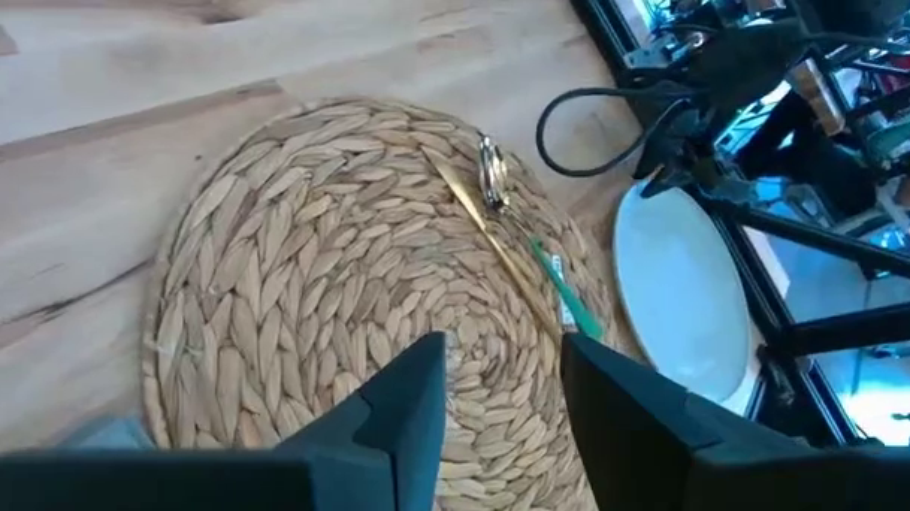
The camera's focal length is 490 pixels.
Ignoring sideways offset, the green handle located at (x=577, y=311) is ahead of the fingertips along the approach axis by 29.1 cm.
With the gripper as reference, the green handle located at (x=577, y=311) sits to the right.
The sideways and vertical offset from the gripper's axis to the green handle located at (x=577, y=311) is 8.5 cm right and 12.0 cm down.
